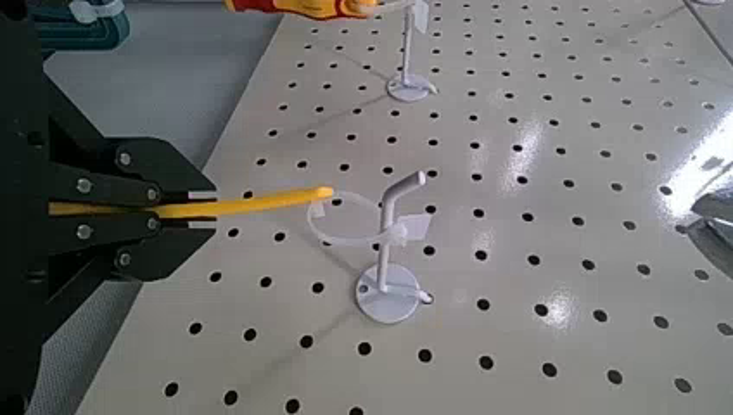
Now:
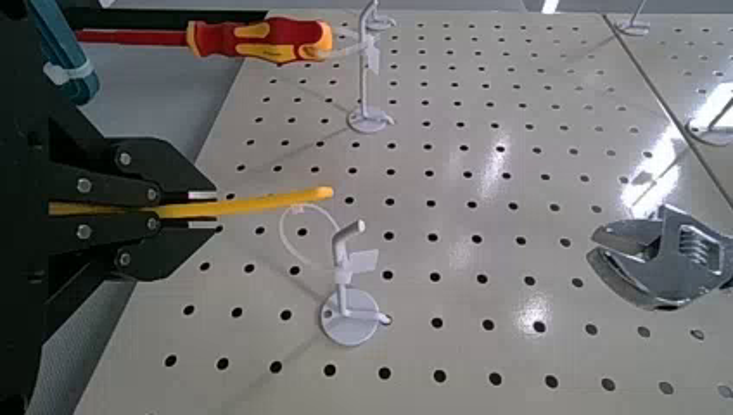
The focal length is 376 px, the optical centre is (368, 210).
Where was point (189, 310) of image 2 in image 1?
[215, 277]
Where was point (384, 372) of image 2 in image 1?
[425, 354]
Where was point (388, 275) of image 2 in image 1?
[429, 251]
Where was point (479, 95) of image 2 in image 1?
[530, 66]
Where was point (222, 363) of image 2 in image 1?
[249, 335]
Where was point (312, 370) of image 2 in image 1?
[345, 348]
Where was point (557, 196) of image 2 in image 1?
[619, 174]
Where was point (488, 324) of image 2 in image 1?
[541, 309]
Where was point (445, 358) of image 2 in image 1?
[492, 344]
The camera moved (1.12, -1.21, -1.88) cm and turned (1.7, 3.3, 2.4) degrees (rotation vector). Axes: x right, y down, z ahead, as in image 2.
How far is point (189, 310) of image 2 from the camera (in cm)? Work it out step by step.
In image 1: (215, 277)
Lens distortion: small
With the camera's turn undone = (215, 277) rotated by (-1.7, -3.3, -2.4) degrees = (191, 297)
Parallax in y = 297 - 310 = -13 px
Pixels from centre = 297 - 210 = 87 px
Depth = (focal length · move down - pixels from centre · move ahead) / parallax = (376 · (-1.21) - 87 · (-1.88)) / (-13) = (-454.96 - (-163.56)) / (-13) = -291.4 / (-13) = 22.4 cm
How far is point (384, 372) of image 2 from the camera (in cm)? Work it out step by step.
In image 1: (425, 354)
Lens distortion: small
With the camera's turn undone = (425, 354) rotated by (-1.7, -3.3, -2.4) degrees = (410, 364)
Parallax in x = 410 - 384 = 26 px
Pixels from centre = 410 - 368 = 42 px
Depth = (focal length · move right - pixels from centre · move ahead) / parallax = (376 · 1.12 - 42 · (-1.88)) / 26 = (421.12 - (-78.96)) / 26 = 500.08 / 26 = 19.2 cm
